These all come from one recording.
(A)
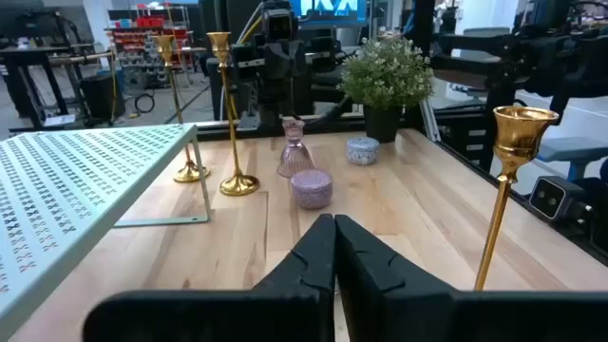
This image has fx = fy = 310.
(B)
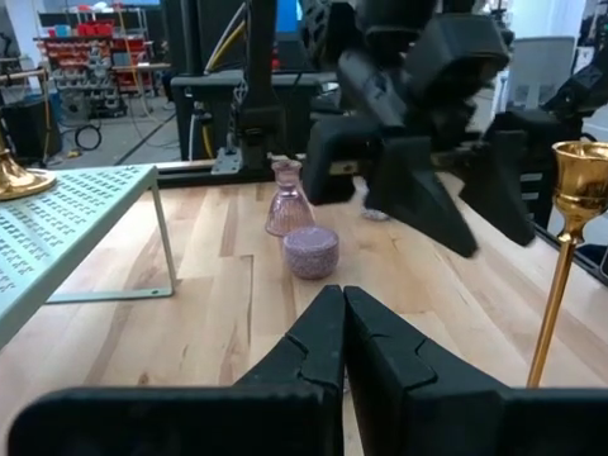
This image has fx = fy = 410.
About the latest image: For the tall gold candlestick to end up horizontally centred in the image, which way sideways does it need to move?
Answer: Right
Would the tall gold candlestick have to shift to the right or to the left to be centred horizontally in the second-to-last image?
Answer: Left
